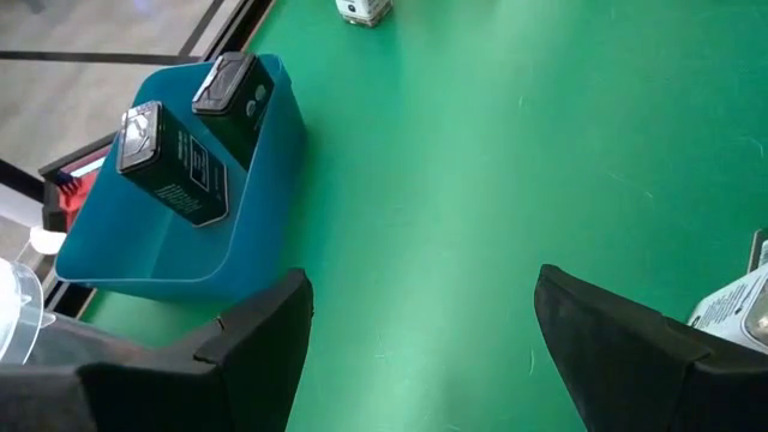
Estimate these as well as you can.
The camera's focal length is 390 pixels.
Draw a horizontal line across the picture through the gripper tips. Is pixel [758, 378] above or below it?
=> below
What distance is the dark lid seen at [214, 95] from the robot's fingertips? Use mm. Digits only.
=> 228
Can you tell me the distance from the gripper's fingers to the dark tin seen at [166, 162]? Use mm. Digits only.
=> 227
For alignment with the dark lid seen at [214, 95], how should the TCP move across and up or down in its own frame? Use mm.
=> 130 left / 45 up
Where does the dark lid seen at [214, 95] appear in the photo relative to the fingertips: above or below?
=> above
